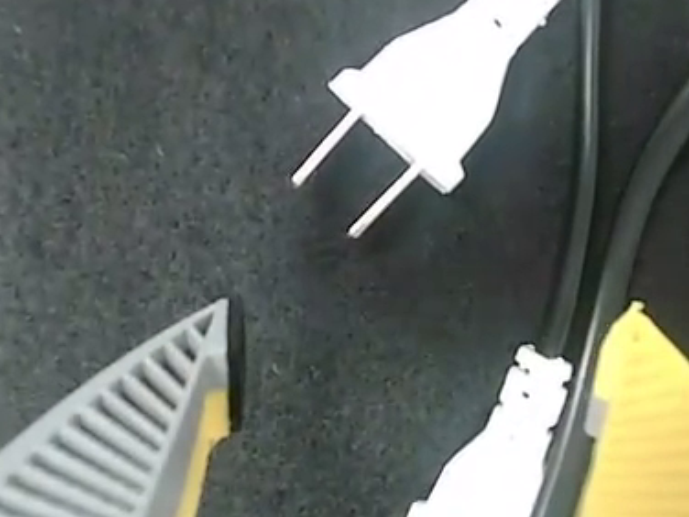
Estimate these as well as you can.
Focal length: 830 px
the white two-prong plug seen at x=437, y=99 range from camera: 4.8 in
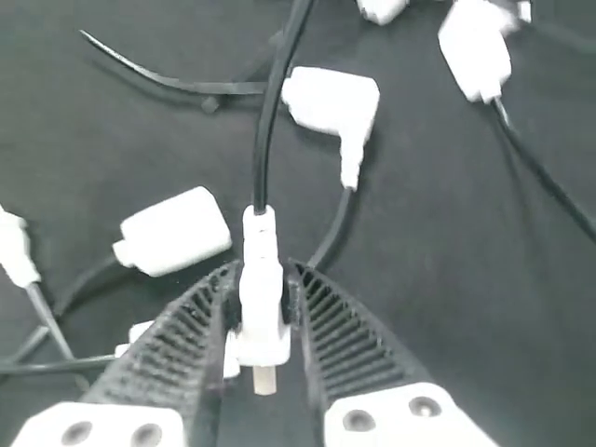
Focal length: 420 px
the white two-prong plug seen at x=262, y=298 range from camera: 4.8 in
